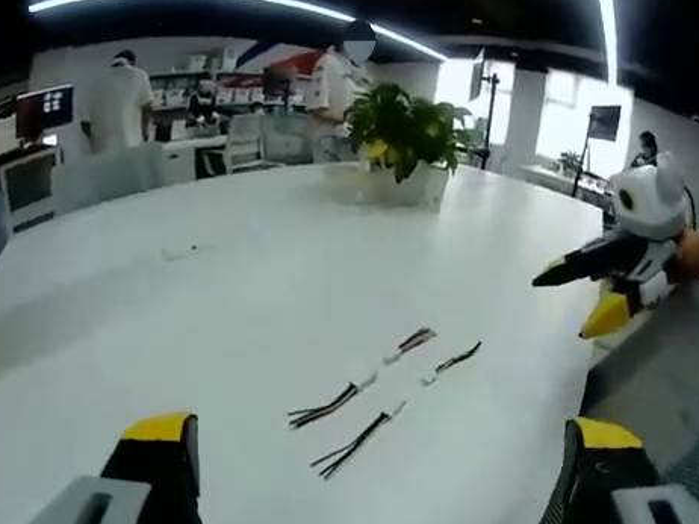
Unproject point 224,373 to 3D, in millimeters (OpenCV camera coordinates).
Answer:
(-122, 104, 278)

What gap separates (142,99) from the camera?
6.762ft

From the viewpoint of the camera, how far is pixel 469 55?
4862 mm

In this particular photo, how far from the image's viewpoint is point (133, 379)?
0.249 metres

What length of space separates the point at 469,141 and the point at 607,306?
68.4 centimetres

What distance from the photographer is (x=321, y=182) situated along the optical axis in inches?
41.49

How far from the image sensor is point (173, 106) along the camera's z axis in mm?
4527

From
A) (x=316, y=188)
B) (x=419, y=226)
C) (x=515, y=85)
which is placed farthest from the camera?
(x=515, y=85)

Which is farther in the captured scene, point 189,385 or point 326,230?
point 326,230

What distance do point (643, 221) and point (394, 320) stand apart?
29.7cm

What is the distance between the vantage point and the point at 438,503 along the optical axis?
0.169m

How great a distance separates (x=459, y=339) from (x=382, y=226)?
1.253ft

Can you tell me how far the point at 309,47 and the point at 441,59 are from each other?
2595mm

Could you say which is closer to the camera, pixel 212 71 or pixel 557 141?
pixel 557 141

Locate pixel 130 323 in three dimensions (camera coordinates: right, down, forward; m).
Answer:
(-0.275, 0.072, 0.325)

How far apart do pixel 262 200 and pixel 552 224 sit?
0.861 m

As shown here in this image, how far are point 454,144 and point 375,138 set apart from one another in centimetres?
20.8

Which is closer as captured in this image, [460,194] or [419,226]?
[419,226]

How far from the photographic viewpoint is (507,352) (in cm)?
32.1

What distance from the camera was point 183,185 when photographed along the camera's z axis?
0.996 m

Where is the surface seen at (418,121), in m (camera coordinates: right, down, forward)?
(0.165, -0.356, 0.741)

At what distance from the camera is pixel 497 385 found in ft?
0.901

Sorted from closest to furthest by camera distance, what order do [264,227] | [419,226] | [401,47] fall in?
[264,227], [419,226], [401,47]
